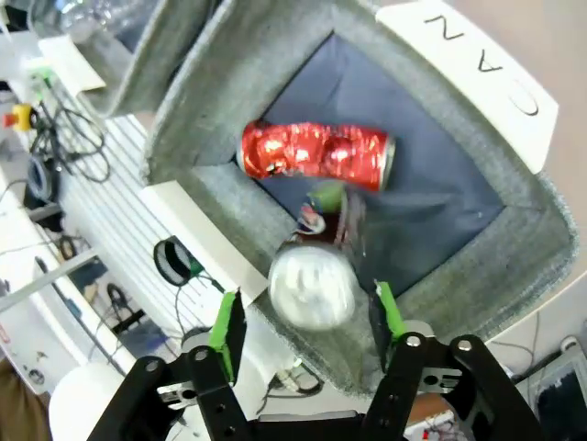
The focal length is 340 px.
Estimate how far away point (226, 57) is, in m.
0.241
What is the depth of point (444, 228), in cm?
27.7
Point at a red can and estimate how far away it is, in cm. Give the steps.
Location: (315, 153)
Edge pixels: (314, 175), (319, 124)
Span in pixels = √((319 - 314)² + (175 - 124)²) = 51 px
True span ≈ 4.1 cm
Depth = focal length · true span / span in pixels = 340 · 4.1 / 51 = 27.3 cm
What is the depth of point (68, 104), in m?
0.607
